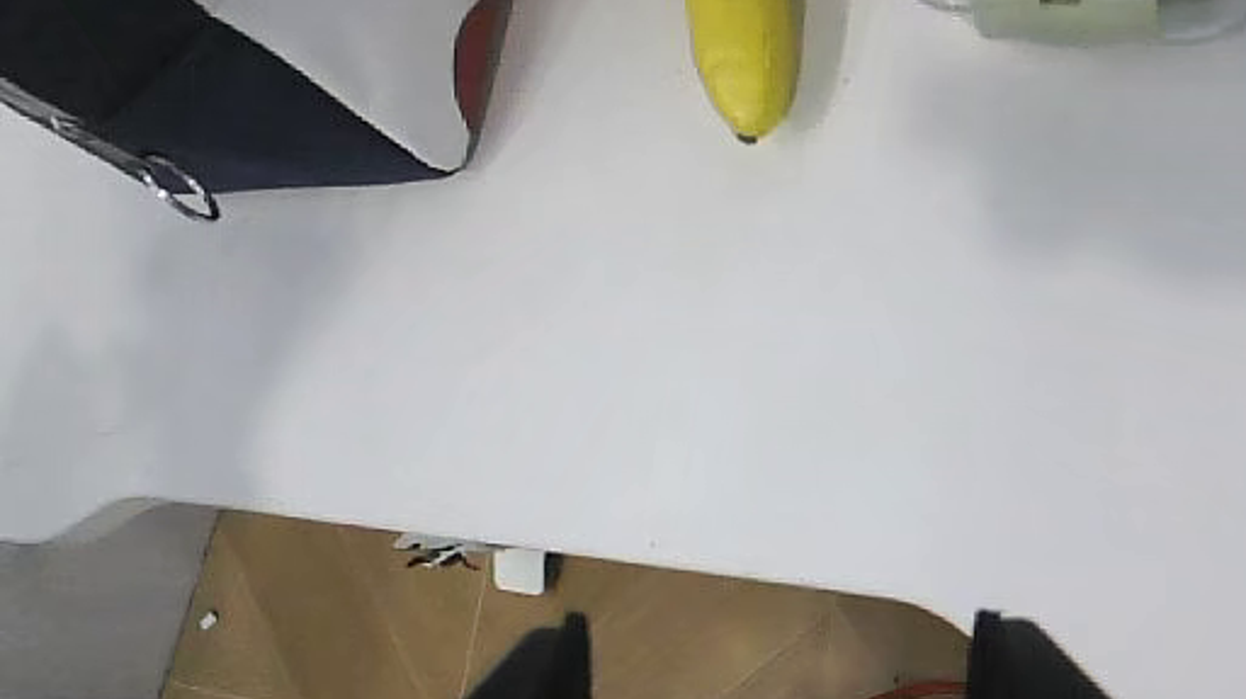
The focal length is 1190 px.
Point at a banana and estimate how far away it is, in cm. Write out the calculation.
Pixel: (742, 15)
Opposite edges: (691, 30), (797, 20)
Span in the image = √((797 − 691)² + (30 − 20)²) = 106 px
Physical span ≈ 3.2 cm
Depth = focal length × physical span ÷ span in the image = 1190 × 3.2 ÷ 106 = 35.9 cm
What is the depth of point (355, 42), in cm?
37.3
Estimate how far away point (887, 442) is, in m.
0.34
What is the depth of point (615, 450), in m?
0.38
